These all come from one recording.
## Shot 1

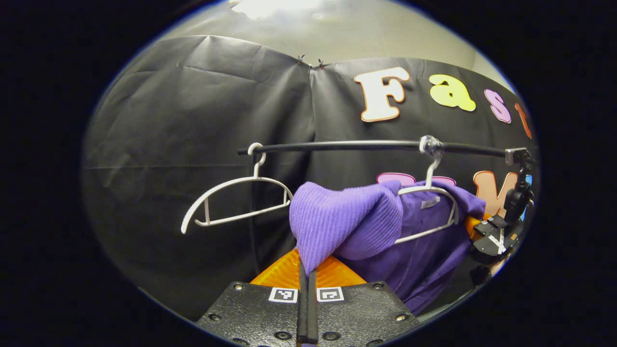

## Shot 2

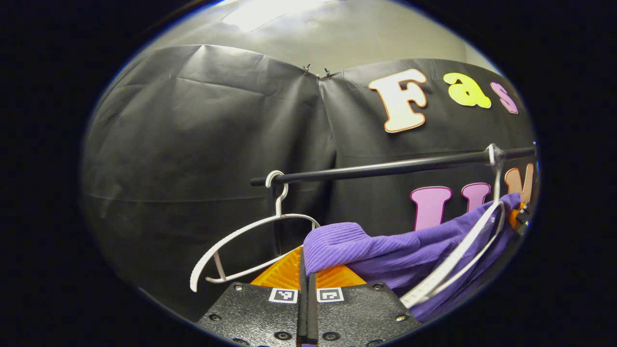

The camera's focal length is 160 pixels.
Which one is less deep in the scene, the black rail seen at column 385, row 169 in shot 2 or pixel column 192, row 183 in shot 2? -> the black rail seen at column 385, row 169 in shot 2
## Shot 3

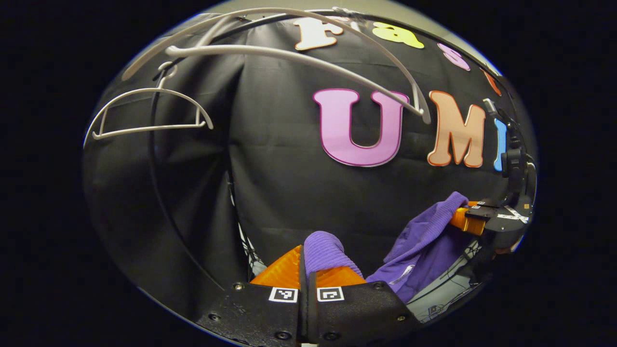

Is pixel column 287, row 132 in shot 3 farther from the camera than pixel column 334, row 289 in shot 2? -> yep
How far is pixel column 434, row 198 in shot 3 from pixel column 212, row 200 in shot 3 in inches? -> 31.6in
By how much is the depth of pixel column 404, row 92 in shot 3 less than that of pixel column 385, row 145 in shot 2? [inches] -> 8.2in
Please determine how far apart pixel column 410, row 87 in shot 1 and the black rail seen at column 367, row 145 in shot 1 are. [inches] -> 22.6in
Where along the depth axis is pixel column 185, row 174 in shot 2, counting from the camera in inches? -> 10.3in
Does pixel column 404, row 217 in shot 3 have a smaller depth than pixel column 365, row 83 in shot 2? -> yep
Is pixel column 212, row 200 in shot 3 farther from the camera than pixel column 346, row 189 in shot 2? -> nope
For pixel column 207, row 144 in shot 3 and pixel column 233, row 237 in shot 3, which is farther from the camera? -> pixel column 233, row 237 in shot 3
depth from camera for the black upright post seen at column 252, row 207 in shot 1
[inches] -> 13.9in
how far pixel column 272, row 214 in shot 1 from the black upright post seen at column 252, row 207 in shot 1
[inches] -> 9.0in
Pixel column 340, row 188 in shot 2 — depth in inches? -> 24.1in
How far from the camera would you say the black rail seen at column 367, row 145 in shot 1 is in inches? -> 9.2in
